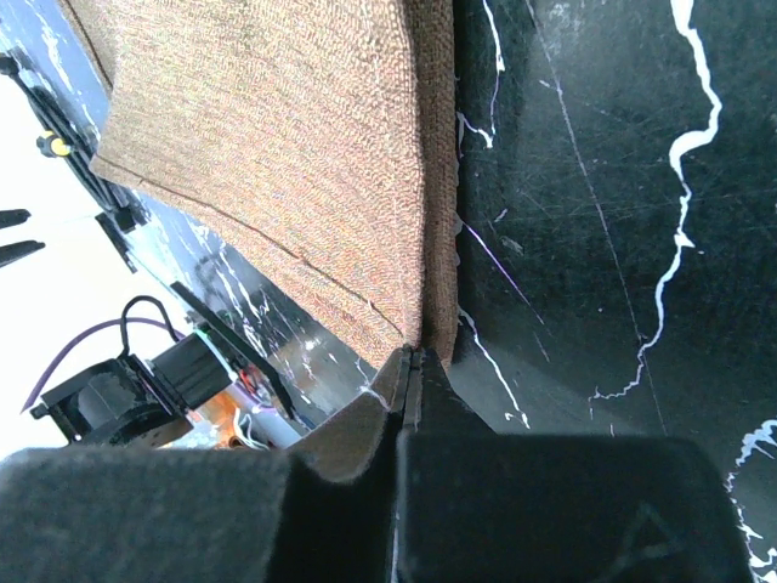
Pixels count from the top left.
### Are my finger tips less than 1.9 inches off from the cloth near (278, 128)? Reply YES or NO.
NO

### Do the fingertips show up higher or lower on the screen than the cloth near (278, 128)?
lower

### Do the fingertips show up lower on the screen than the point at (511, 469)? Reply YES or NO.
NO

